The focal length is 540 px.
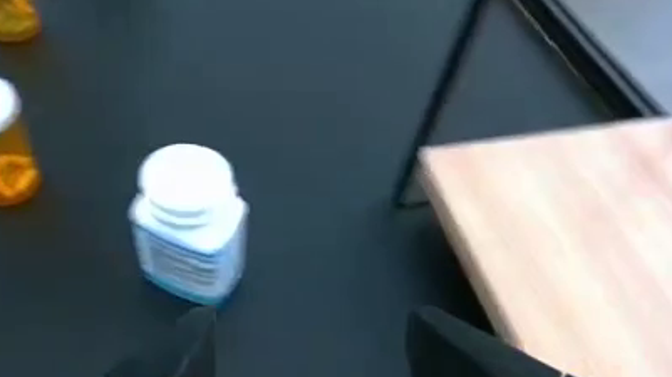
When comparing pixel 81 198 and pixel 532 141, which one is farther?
pixel 532 141

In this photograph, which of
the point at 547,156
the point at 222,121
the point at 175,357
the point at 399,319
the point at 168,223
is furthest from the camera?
the point at 222,121

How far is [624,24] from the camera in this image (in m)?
2.228

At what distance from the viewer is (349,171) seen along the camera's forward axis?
0.370 meters

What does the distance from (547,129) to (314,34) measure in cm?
19.5

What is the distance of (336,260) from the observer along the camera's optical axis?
0.323 metres

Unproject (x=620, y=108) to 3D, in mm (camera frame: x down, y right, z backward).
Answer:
(-59, 211, -447)

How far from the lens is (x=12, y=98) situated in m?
0.273

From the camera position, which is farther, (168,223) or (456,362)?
(168,223)

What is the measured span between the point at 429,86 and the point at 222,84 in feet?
0.524

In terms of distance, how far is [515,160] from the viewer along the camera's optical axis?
1.096 feet

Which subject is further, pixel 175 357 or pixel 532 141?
pixel 532 141

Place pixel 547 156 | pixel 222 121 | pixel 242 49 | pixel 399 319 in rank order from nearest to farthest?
pixel 399 319
pixel 547 156
pixel 222 121
pixel 242 49

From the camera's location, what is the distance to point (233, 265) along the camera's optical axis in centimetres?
27.5

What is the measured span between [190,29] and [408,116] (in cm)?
18.9

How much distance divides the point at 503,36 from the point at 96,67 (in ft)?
1.112

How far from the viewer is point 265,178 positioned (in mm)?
354

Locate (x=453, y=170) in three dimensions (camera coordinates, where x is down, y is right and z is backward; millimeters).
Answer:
(-10, 64, -321)

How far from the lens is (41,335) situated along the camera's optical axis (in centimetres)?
26.0

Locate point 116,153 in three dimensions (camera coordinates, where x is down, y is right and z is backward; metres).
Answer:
(-0.024, -0.145, -0.346)

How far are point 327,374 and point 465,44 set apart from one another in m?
0.174

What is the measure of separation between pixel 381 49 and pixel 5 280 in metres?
0.329

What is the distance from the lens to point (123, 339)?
268 millimetres
